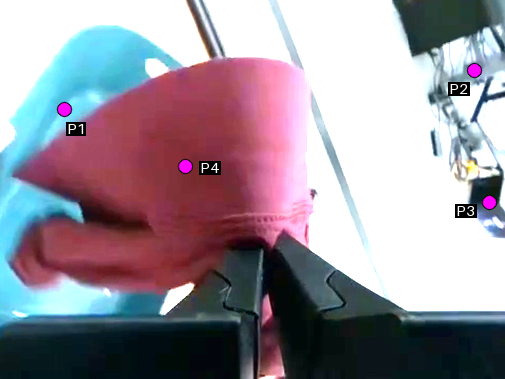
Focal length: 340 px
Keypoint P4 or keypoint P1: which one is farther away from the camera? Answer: keypoint P1
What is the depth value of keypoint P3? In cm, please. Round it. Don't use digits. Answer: two hundred fifty-eight centimetres
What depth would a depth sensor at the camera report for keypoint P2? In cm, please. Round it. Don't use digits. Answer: two hundred forty-nine centimetres
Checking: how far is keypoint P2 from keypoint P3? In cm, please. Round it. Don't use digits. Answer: ninety-seven centimetres
